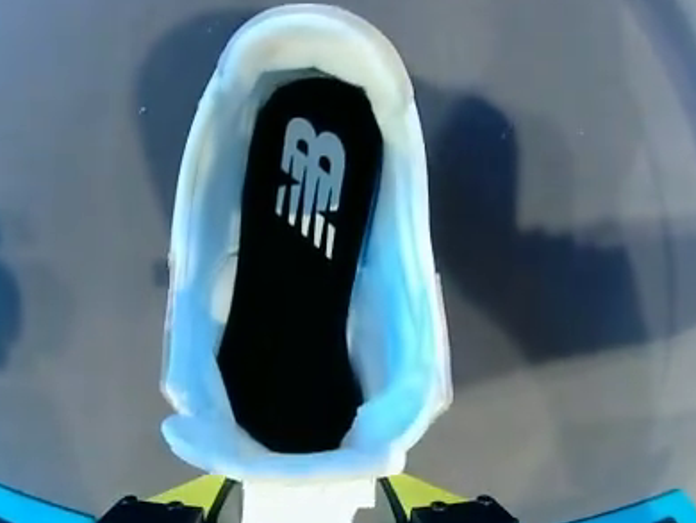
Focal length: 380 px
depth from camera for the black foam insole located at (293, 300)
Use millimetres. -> 171 millimetres
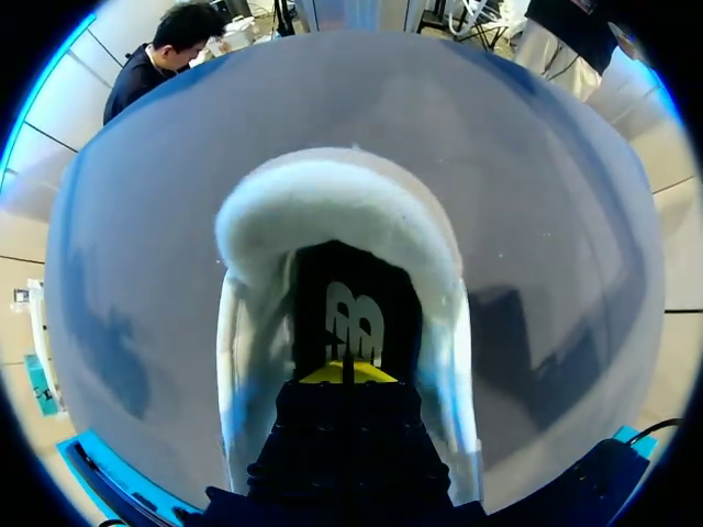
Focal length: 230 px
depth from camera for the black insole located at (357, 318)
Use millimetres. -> 104 millimetres
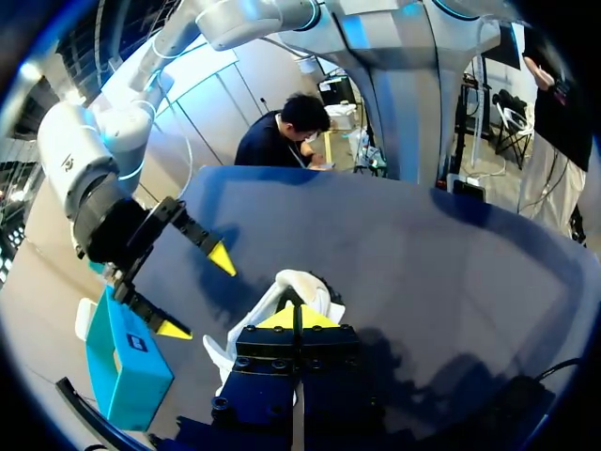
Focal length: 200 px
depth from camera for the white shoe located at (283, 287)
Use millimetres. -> 251 millimetres
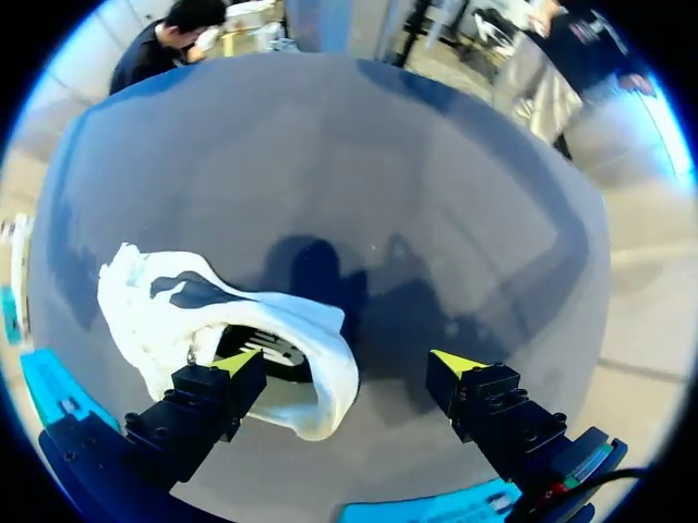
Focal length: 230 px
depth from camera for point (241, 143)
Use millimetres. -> 215 millimetres
